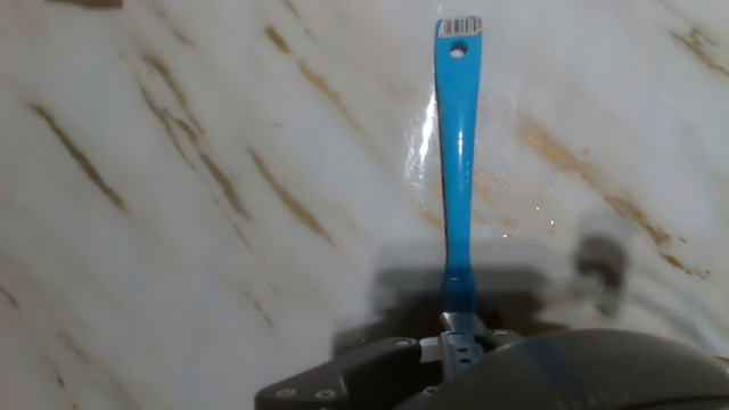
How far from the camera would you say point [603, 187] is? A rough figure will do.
roughly 29 centimeters
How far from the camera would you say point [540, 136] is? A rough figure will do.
roughly 29 centimeters
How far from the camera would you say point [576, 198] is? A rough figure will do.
roughly 29 centimeters
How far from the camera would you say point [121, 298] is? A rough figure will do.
roughly 31 centimeters
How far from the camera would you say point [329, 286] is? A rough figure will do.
roughly 30 centimeters
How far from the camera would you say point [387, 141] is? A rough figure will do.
roughly 30 centimeters
